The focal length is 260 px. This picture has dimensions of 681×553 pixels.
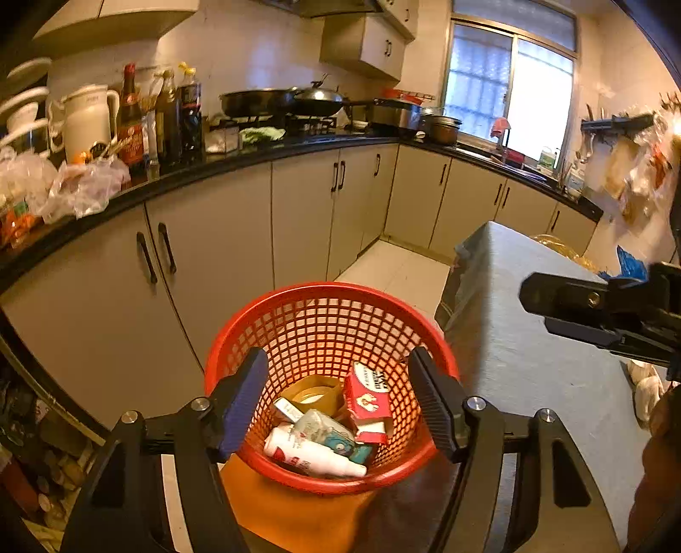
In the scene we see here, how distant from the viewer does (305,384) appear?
0.316m

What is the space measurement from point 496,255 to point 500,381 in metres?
0.275

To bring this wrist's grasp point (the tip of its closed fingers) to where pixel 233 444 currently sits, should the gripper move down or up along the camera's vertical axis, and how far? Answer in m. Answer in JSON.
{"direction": "down", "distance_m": 0.018}

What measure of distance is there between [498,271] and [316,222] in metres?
0.797

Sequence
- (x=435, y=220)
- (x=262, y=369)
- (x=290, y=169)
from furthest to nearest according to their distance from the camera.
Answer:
1. (x=435, y=220)
2. (x=290, y=169)
3. (x=262, y=369)

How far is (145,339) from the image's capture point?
1.656 ft

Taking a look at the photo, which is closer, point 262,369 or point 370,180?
point 262,369

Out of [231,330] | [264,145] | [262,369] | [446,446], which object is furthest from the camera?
[264,145]

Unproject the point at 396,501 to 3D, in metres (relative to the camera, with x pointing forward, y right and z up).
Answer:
(0.172, 0.052, -0.200)

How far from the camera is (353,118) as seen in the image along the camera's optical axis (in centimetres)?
166.7

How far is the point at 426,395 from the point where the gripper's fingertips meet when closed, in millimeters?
57

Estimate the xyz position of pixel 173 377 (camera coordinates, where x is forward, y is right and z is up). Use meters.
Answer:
(0.623, -0.490, -0.283)

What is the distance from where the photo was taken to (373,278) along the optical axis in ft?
5.043

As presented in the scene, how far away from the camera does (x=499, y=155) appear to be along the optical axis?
1516 millimetres

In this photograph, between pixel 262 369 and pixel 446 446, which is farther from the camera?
pixel 262 369

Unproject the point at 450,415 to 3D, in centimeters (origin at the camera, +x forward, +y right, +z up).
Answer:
(6.7, 3.4, -4.0)

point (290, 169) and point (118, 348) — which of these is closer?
point (118, 348)

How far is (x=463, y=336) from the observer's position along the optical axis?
0.313 meters

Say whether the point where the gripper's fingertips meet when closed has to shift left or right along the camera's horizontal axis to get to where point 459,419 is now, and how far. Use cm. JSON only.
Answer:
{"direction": "right", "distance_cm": 3.6}

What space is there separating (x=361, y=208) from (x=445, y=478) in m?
1.365

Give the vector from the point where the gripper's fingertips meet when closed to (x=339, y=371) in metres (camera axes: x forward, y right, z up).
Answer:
(0.185, 0.002, -0.077)

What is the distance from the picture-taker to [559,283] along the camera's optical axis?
0.274ft

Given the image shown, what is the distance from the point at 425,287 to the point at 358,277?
1.363ft

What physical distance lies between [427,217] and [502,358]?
1588 mm

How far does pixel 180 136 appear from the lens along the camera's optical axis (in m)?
0.474

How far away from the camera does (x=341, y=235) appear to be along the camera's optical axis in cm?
130.1

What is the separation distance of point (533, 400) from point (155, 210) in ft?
2.200
